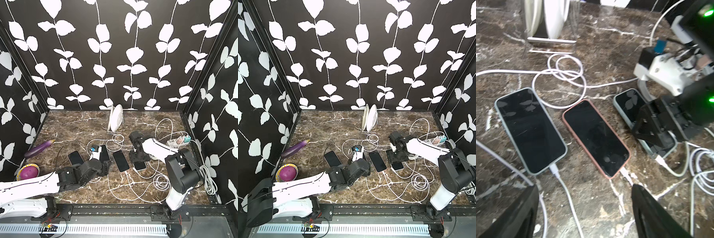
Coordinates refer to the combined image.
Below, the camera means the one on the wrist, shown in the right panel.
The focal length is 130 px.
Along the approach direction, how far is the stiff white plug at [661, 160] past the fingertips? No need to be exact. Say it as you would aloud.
One hundred thirty-six millimetres
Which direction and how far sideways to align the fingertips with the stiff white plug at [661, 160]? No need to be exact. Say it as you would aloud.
Right one hundred fifty-three millimetres
